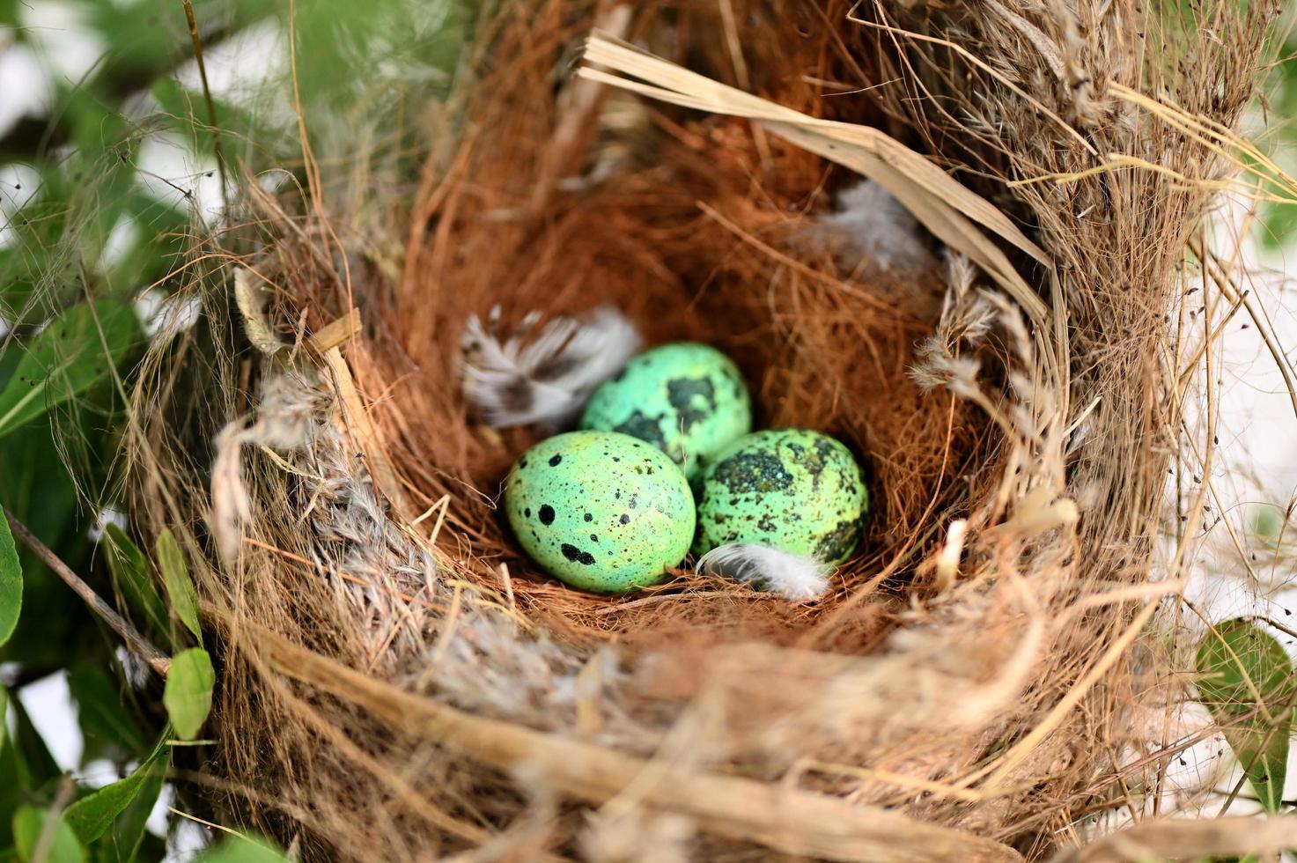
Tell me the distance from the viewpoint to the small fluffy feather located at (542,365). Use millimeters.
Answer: 156 mm
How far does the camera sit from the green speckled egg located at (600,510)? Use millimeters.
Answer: 131 mm
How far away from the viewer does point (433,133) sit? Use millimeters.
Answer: 151 mm
